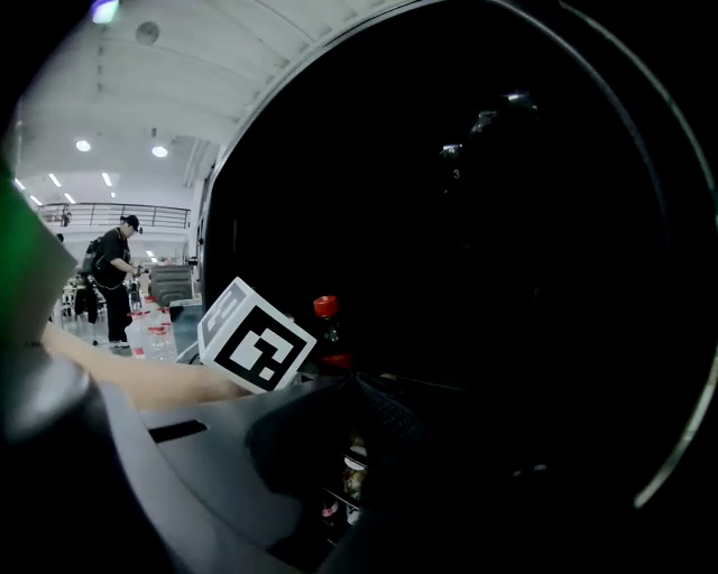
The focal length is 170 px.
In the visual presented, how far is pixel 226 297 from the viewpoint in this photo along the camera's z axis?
12.8 centimetres

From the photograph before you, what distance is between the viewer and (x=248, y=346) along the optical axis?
108 mm

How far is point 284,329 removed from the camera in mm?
129

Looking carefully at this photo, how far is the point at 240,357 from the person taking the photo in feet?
0.338

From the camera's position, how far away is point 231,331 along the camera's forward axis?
0.332 feet

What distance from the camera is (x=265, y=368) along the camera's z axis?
0.374ft

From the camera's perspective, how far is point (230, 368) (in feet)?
0.317

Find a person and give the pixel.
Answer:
(113,280)

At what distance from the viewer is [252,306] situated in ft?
0.373

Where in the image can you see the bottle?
(325, 332)
